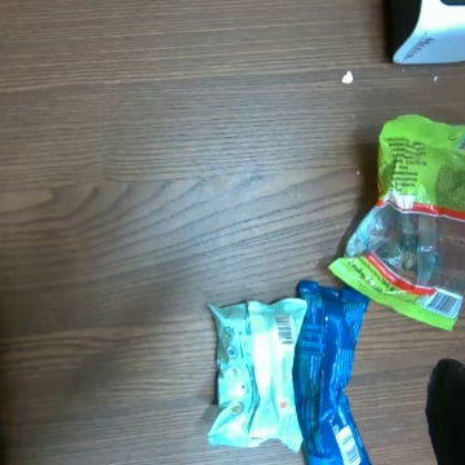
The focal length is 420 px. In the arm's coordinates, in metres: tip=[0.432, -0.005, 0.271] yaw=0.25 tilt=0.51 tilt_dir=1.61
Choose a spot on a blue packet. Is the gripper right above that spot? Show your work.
Blue packet: pixel (330, 335)
Spot straight below the gripper: (162, 283)
Gap right in the image ≈ 0.141 m
Gap up in the image ≈ -0.040 m
Image right, in the arm's axes = (cos(yaw), sin(yaw)) = (cos(0.25), sin(0.25)) = (0.969, 0.247)
Image up, in the arm's axes = (-sin(yaw), cos(yaw)) = (-0.247, 0.969)
Move = gap right × image right + gap up × image up = 0.141 × (0.969, 0.247) + (-0.040) × (-0.247, 0.969) = (0.147, -0.004) m
Goal = tip + move = (0.432, -0.005) + (0.147, -0.004) = (0.579, -0.009) m
Length of the move = √(0.147² + (-0.004)²) = 0.147 m
Lined up (within 0.02 m)? 0.147 ≥ 0.02, so no
